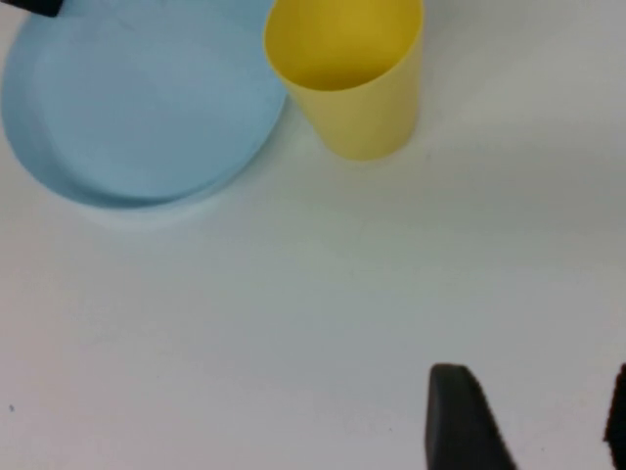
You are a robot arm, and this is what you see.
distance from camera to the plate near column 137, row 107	41.0 cm
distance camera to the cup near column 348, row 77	36.4 cm
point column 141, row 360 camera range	35.1 cm
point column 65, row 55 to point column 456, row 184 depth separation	9.6 cm
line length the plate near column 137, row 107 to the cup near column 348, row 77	15.0 cm
